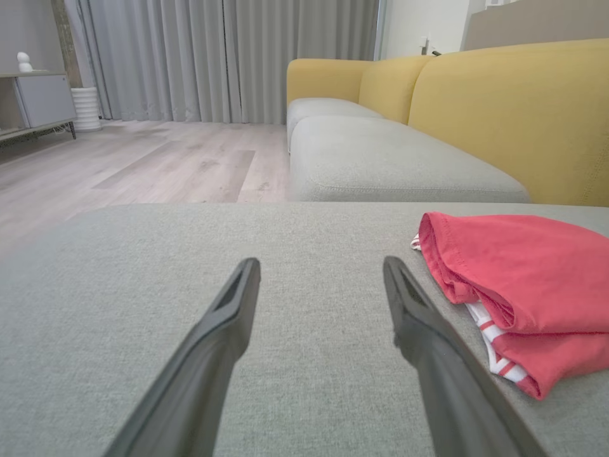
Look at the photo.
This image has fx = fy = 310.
Which is nearer to us in this shot, the spot at (x=21, y=182) or the garment seen at (x=548, y=285)? garment seen at (x=548, y=285)
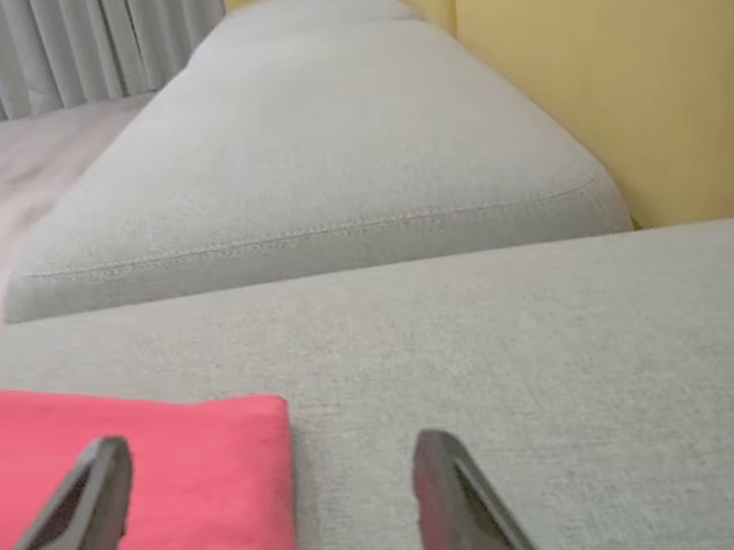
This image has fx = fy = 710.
Which is nearer to us in this shot, the spot at (x=400, y=368) or the spot at (x=285, y=80)? spot at (x=400, y=368)
